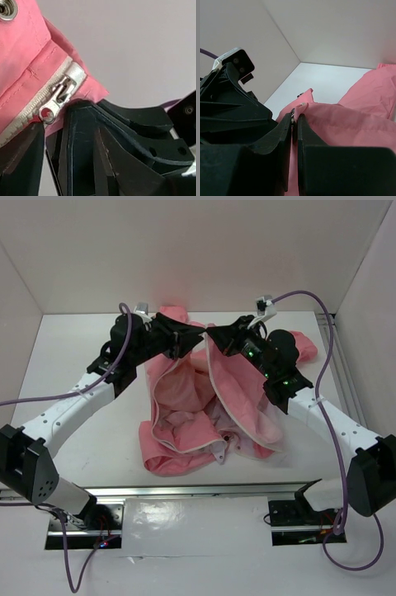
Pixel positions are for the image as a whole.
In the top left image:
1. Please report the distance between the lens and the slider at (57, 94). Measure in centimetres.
14.2
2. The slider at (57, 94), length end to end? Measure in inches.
1.2
